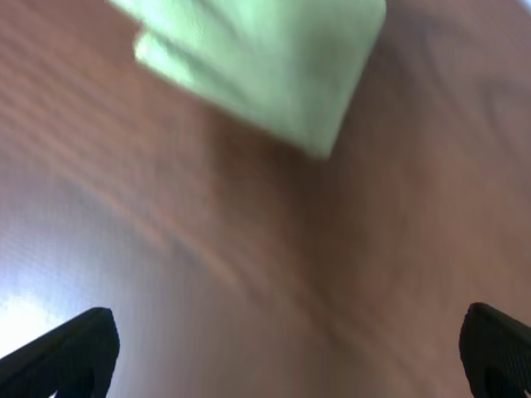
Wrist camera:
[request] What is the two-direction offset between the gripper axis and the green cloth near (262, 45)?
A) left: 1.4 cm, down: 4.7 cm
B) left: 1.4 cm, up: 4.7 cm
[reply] B
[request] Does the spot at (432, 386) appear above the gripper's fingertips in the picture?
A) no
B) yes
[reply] A
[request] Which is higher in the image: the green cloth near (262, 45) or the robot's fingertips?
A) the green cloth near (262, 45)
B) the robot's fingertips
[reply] A
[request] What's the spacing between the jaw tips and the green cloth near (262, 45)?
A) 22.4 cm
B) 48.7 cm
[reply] A
